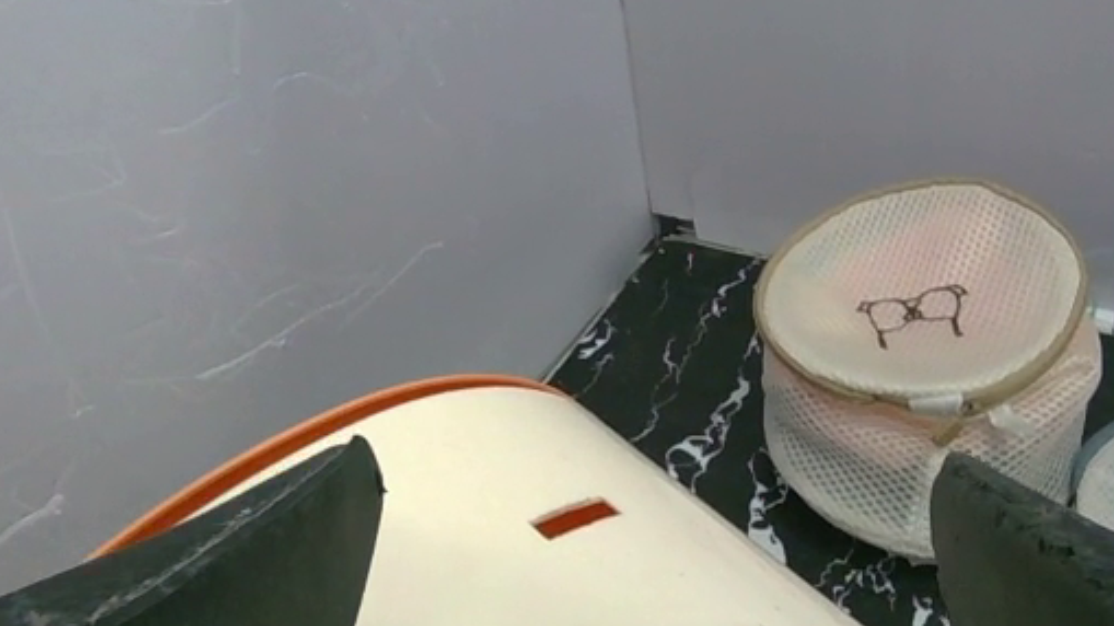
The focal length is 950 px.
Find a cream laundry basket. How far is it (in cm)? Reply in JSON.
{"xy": [933, 357], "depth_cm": 45.4}
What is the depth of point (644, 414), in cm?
57.6
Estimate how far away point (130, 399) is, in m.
0.390
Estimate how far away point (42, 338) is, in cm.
35.1
